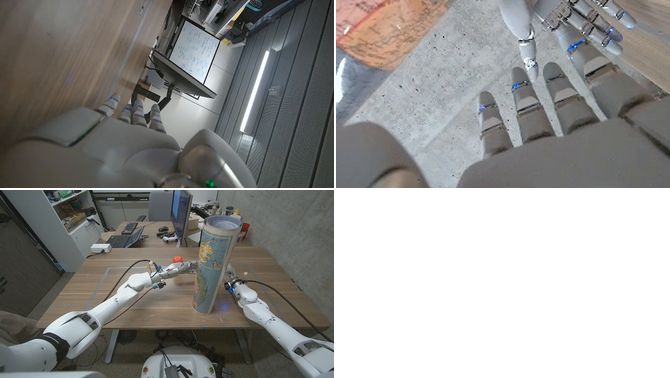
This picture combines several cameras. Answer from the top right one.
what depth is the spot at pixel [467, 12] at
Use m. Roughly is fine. Maybe 0.79 metres.
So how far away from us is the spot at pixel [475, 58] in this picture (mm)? Roughly 866 millimetres.
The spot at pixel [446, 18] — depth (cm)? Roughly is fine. Approximately 79 centimetres.
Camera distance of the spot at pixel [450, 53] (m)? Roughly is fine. It's about 0.84 metres away.
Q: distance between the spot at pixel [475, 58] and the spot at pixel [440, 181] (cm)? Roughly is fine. They're about 52 centimetres apart.
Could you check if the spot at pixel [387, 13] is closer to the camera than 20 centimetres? yes
